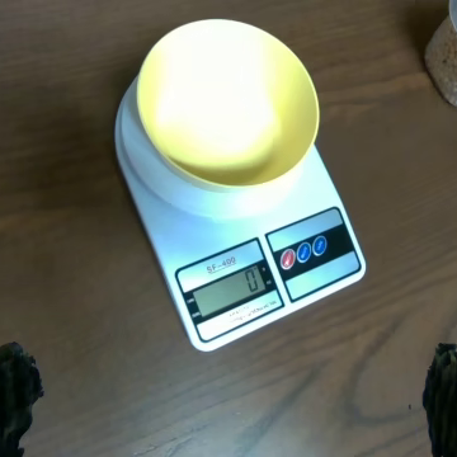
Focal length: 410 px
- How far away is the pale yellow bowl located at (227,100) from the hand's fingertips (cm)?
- roughly 24 centimetres
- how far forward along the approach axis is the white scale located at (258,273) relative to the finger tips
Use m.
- roughly 0.19 metres
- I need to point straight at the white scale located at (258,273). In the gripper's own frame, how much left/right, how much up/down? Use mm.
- 17 millimetres to the right, 91 millimetres down
